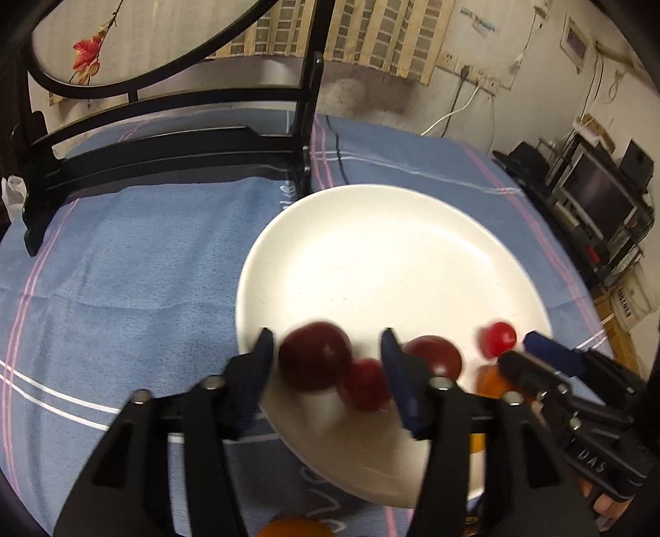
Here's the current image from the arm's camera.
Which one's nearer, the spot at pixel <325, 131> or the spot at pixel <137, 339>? the spot at pixel <137, 339>
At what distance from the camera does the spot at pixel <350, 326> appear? 16.5 centimeters
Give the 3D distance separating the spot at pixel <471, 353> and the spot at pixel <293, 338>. 14.0 centimeters
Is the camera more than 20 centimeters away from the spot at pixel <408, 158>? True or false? true
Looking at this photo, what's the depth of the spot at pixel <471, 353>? 16.7 centimeters
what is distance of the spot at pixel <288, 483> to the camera 10.1 centimeters
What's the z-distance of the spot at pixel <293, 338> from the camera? 12.5 centimeters
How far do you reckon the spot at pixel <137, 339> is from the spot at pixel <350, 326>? 14.7 centimeters
